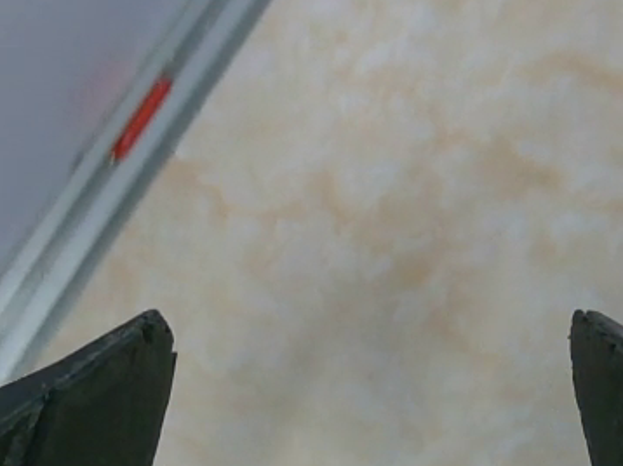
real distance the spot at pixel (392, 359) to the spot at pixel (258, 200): 0.08 m
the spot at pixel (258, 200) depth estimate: 0.28 m
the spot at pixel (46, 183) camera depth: 0.30 m
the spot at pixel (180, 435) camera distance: 0.26 m
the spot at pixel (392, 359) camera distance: 0.25 m
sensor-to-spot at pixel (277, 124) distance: 0.29 m
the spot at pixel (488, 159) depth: 0.27 m
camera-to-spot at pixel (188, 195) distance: 0.29 m
